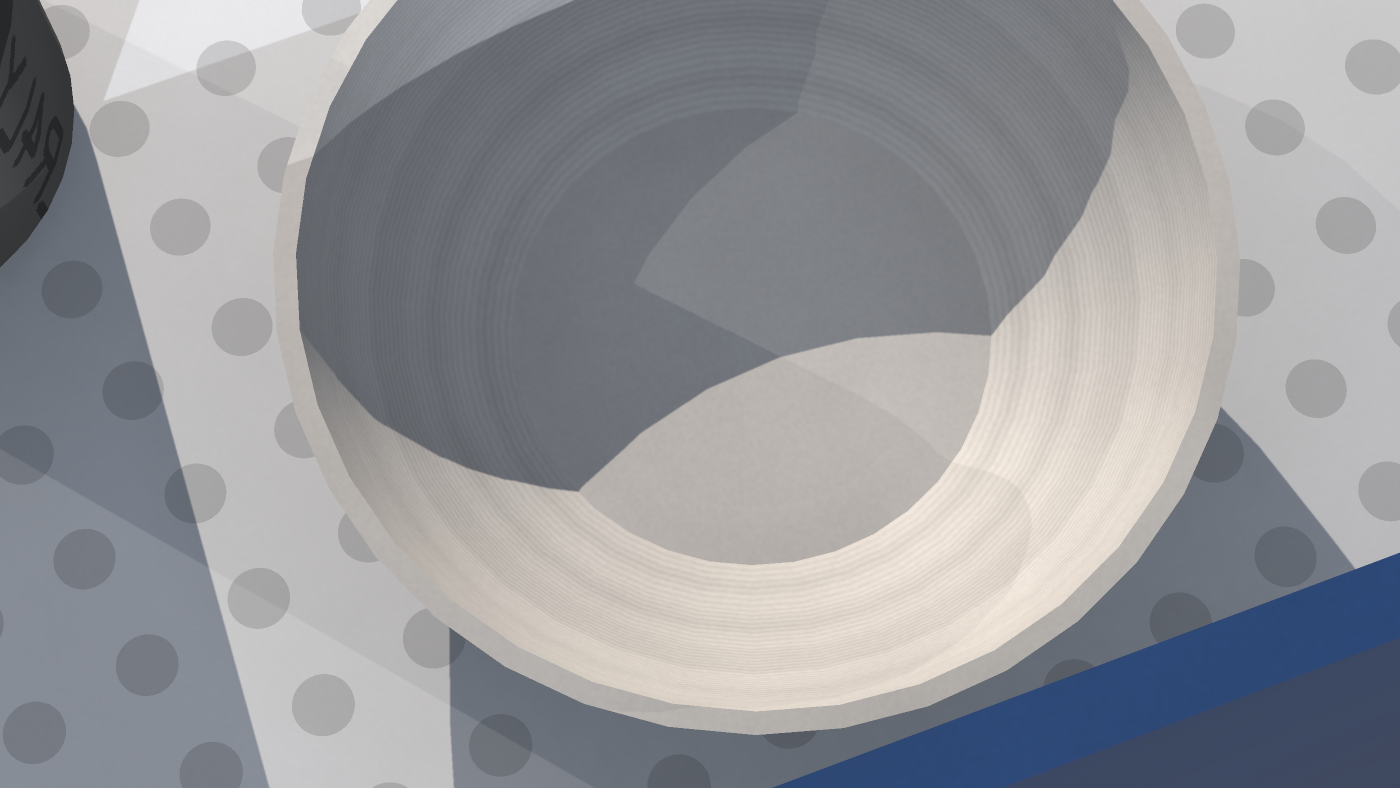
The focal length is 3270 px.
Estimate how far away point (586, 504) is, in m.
0.453
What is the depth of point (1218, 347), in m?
0.425
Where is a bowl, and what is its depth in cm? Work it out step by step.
Location: (757, 333)
Edge pixels: (285, 367), (1229, 367)
Apparent span = 1229 − 285 = 944 px
Physical span ≈ 12.3 cm
Distance = focal length × physical span / apparent span = 3270 × 12.3 / 944 = 42.6 cm
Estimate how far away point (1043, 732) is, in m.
0.277
